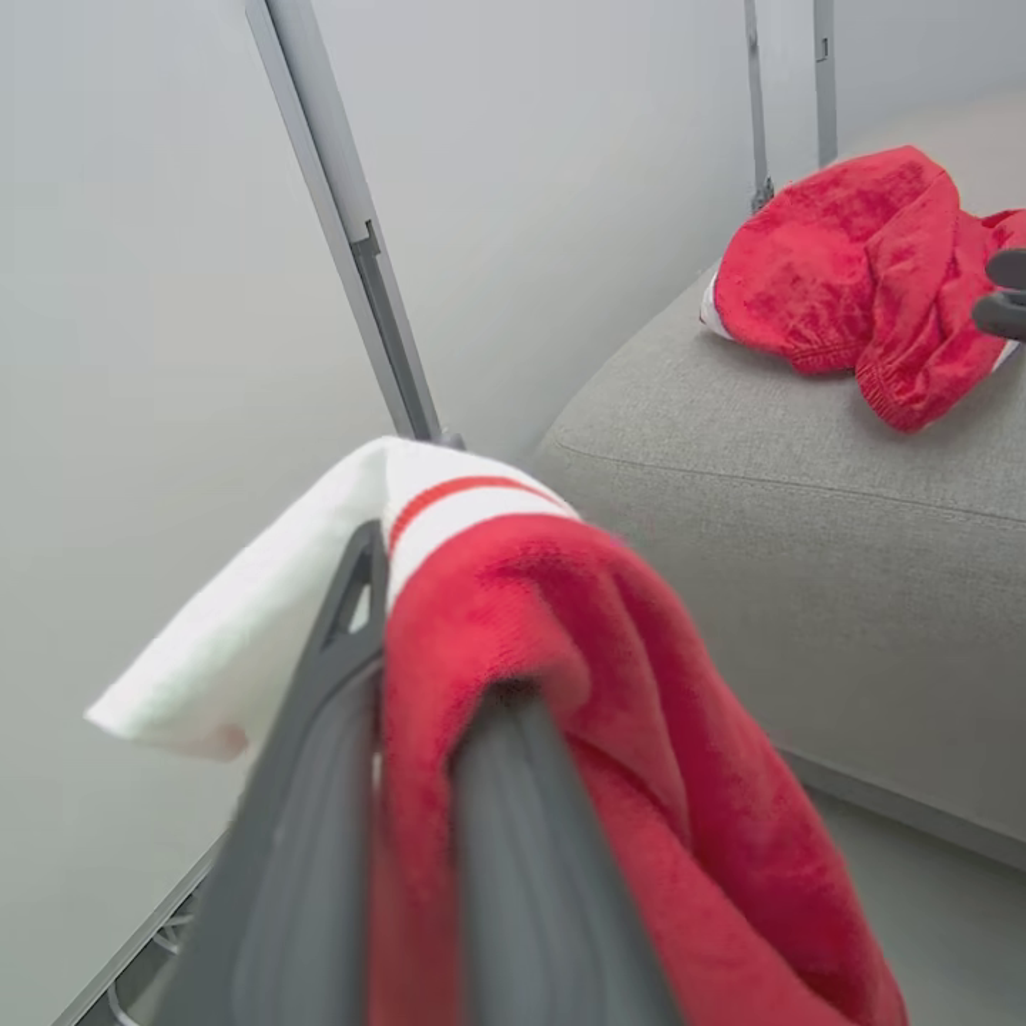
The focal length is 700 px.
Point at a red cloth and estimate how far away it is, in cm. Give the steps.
Position in the image: (848, 287)
Endpoints: (824, 372), (938, 165)
Size in pixels = sqrt((938 - 824)^2 + (372 - 165)^2) = 236 px
Actual size: about 14.2 cm
Depth = focal length * actual size / size in pixels = 700 * 14.2 / 236 = 42.1 cm
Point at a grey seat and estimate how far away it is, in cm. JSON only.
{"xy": [1013, 600], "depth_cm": 34.6}
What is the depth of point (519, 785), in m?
0.061
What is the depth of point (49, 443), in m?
0.501
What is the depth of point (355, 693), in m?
0.072
